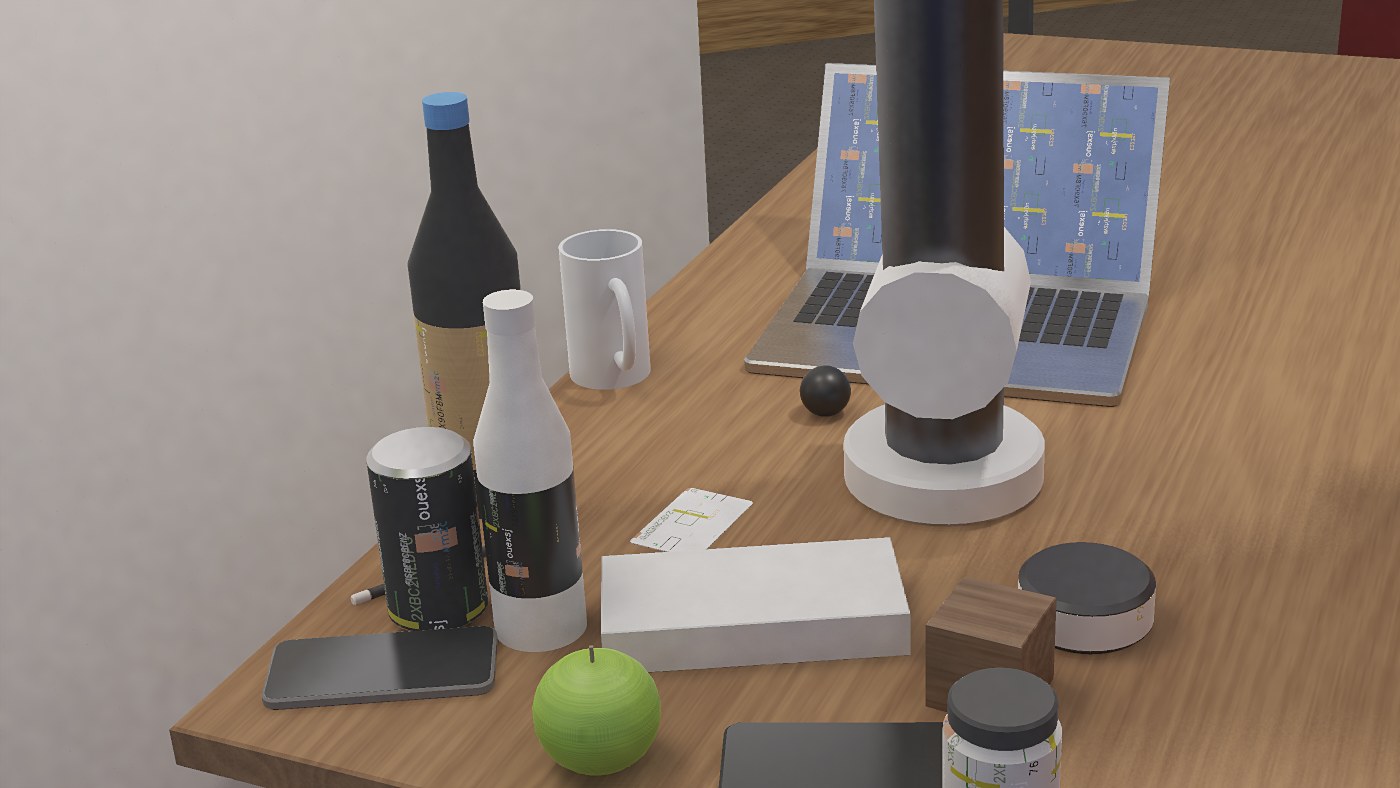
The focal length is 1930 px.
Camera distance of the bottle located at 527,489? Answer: 1.17 m
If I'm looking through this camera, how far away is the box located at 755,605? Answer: 1.20 m
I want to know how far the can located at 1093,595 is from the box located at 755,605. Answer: 0.21 m
